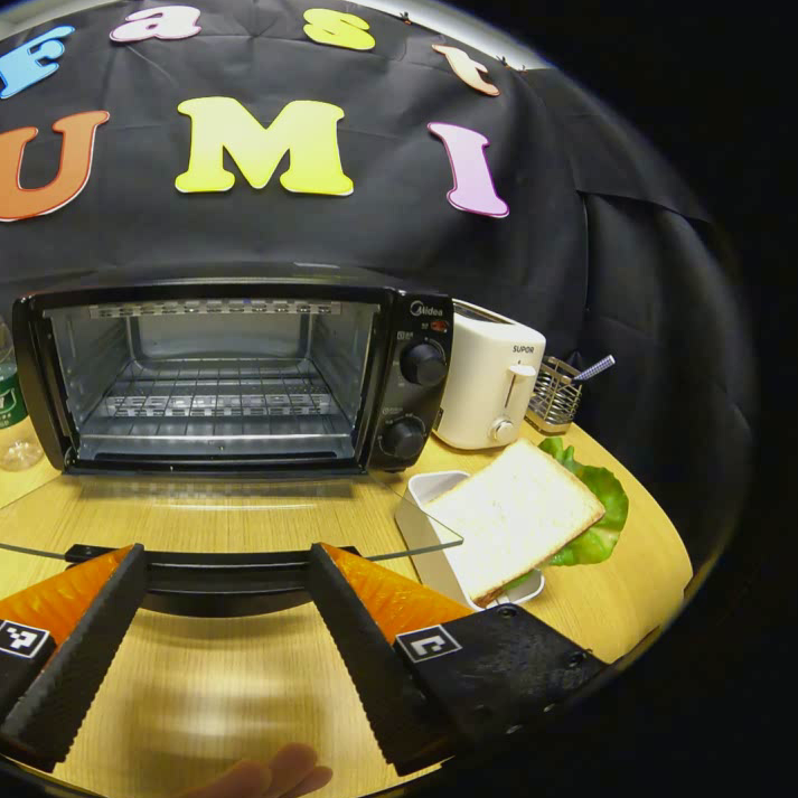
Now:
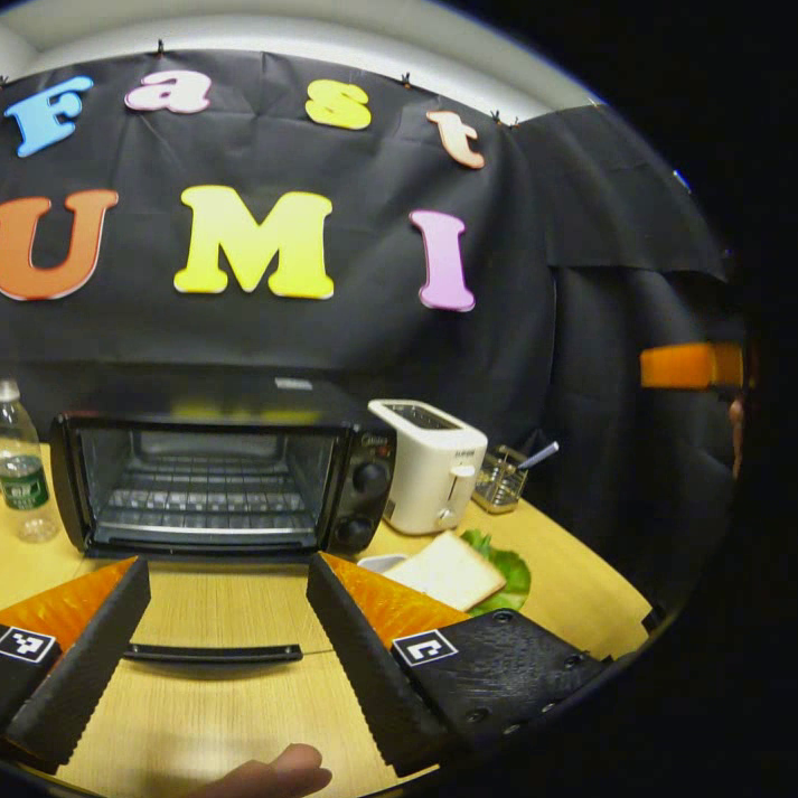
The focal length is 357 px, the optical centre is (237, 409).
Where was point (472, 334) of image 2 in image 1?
[507, 244]
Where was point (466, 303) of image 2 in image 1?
[499, 210]
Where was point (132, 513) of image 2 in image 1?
[125, 423]
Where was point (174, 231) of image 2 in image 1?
[172, 138]
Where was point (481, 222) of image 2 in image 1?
[505, 140]
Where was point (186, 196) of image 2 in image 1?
[183, 107]
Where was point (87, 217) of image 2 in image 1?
[77, 135]
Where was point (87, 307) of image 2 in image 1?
[82, 218]
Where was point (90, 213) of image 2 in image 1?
[79, 131]
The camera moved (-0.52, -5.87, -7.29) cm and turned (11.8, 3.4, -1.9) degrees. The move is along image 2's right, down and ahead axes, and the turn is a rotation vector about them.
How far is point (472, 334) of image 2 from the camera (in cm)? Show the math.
Same point in image 1: (507, 244)
Lens distortion: too large to triangulate
Depth ≈ 69.9 cm
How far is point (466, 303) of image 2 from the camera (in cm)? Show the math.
Same point in image 1: (499, 210)
Lens distortion: too large to triangulate
Depth ≈ 68.0 cm
